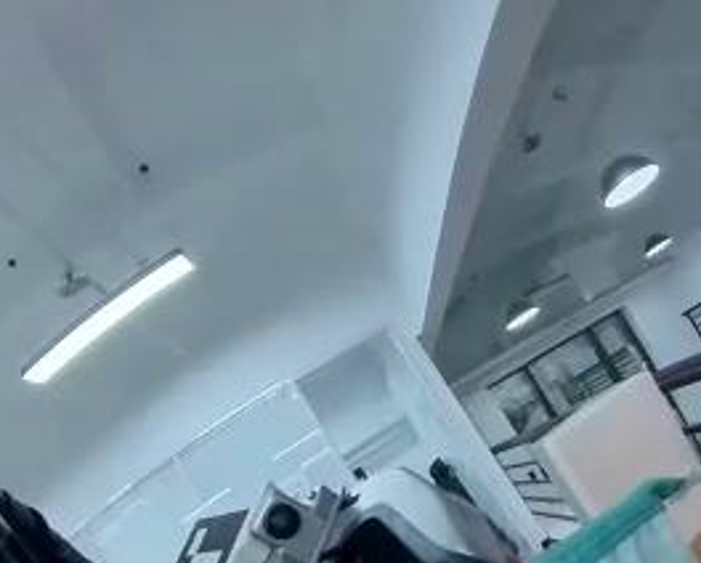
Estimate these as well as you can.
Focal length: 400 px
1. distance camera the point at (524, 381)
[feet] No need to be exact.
18 feet.
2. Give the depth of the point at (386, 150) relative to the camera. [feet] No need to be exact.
8 feet.
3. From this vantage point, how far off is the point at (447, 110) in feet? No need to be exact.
5 feet.
